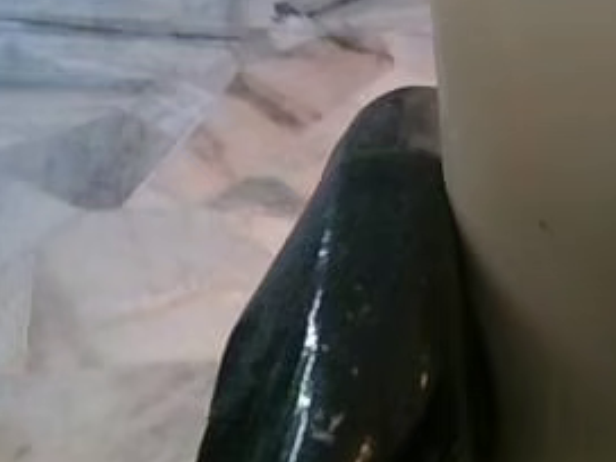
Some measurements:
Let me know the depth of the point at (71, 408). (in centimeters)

approximately 110.5 centimeters

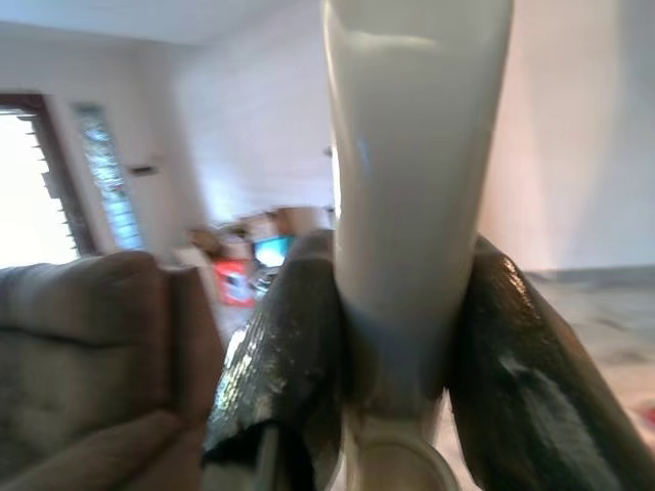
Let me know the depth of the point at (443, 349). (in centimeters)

approximately 6.8 centimeters

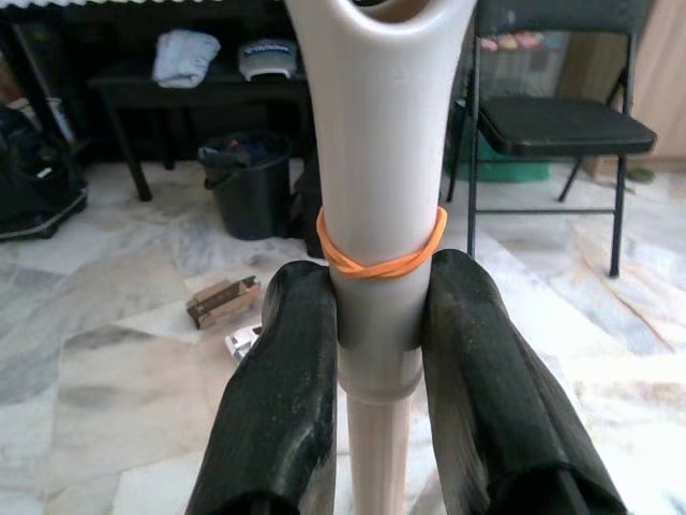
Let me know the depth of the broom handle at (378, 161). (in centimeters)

approximately 6.5 centimeters

